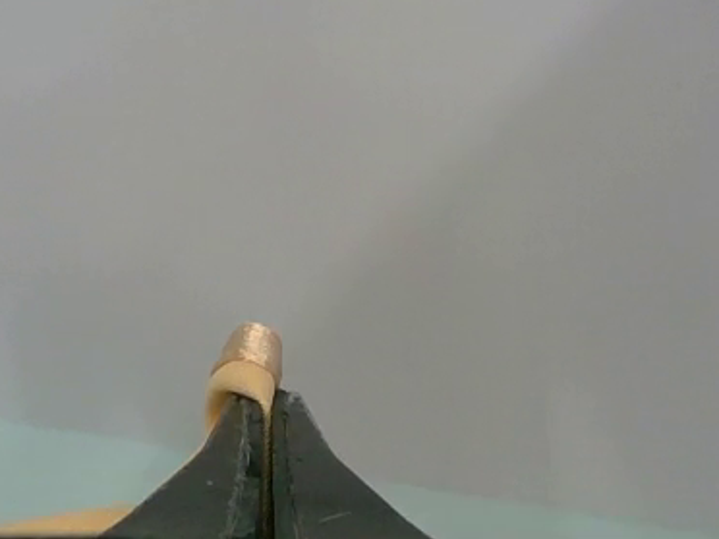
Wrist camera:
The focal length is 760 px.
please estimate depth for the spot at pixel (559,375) About 67.5 centimetres
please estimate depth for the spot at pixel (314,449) About 10.8 centimetres
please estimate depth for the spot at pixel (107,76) About 59.9 centimetres
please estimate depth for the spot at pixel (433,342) About 68.5 centimetres
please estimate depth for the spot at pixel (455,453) About 76.4 centimetres
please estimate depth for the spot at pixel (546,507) About 75.7 centimetres
